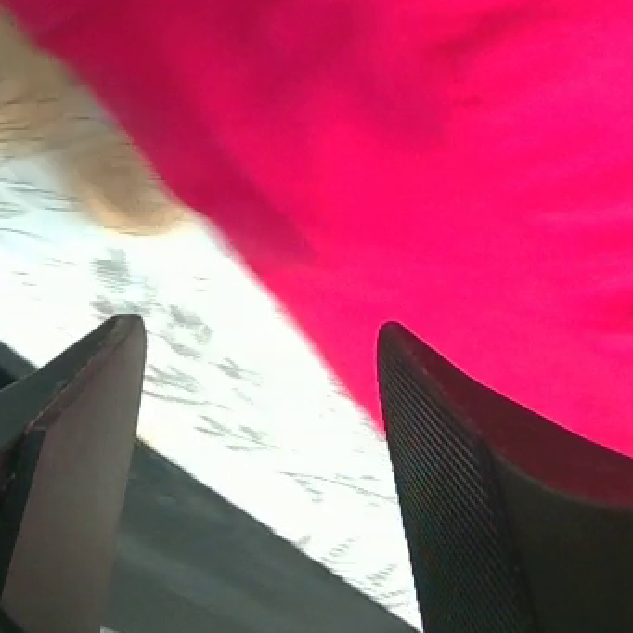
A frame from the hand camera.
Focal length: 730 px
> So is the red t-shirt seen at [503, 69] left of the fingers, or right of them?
right
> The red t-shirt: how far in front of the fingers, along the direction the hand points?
39 mm
